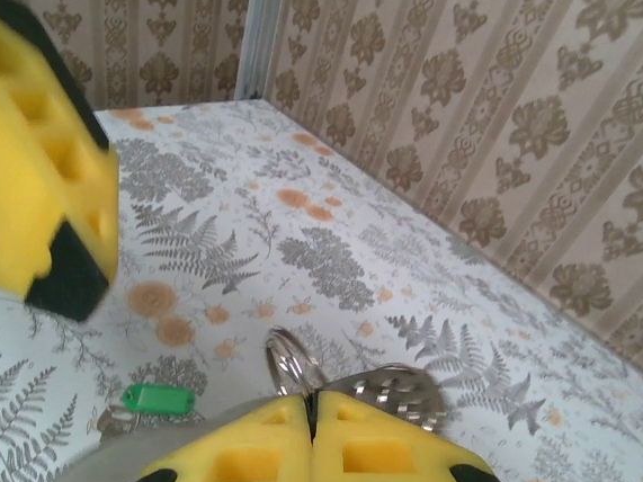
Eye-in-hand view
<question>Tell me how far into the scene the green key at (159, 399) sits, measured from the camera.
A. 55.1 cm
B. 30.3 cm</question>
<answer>B.</answer>
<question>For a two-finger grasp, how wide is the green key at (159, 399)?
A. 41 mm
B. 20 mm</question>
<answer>B.</answer>
